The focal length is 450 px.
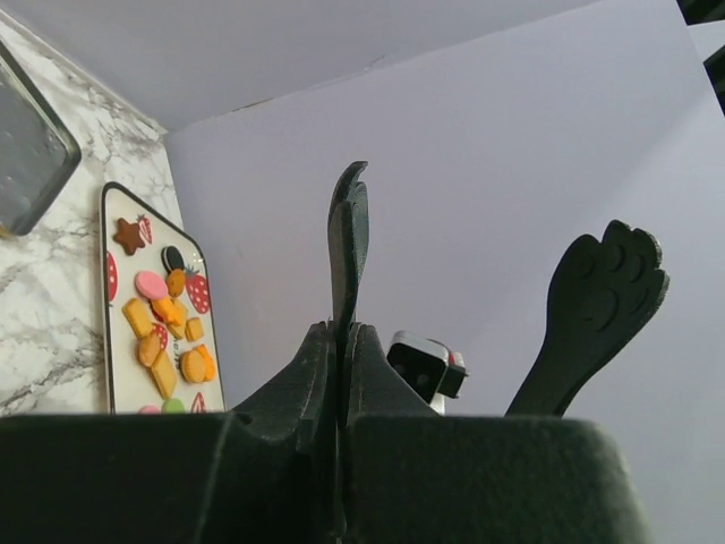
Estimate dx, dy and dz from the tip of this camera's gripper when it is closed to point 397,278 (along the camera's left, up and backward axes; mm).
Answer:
(-61, 18, -632)

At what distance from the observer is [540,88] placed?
2.562 feet

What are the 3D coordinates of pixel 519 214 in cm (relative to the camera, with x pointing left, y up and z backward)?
(-26.6, 10.9, -77.0)

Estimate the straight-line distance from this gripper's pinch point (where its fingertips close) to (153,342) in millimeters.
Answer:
481

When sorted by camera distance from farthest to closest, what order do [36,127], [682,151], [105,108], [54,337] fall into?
1. [682,151]
2. [105,108]
3. [36,127]
4. [54,337]

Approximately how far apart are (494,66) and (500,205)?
25.4 centimetres

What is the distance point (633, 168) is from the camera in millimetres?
758

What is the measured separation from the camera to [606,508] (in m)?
0.030

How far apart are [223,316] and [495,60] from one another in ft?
2.205

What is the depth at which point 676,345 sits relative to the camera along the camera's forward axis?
733mm

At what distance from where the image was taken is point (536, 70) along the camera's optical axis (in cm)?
78.4

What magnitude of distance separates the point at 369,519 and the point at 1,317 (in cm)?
46.5

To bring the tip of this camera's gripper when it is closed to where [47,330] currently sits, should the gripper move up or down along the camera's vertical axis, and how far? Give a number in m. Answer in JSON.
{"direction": "down", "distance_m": 0.031}

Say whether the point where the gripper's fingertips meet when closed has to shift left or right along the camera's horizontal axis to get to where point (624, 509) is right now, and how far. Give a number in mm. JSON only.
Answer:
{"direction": "right", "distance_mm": 24}

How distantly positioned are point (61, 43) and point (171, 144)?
10.82 inches

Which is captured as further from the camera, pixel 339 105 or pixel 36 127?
pixel 339 105

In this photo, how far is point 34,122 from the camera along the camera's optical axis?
476 mm

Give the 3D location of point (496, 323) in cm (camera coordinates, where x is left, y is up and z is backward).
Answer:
(-22.4, -7.9, -76.2)

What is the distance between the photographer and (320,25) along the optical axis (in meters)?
0.653

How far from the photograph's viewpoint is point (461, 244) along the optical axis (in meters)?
0.776

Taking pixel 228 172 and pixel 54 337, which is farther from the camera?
pixel 228 172

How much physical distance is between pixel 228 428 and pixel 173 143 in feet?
2.967

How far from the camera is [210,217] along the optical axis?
81.6 cm

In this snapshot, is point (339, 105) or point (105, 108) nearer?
point (105, 108)

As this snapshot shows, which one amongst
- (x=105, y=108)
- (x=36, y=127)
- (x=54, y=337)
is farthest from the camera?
(x=105, y=108)

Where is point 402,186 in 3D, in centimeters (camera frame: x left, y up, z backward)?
(-6.5, 16.2, -79.1)

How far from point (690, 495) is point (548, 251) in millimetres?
456
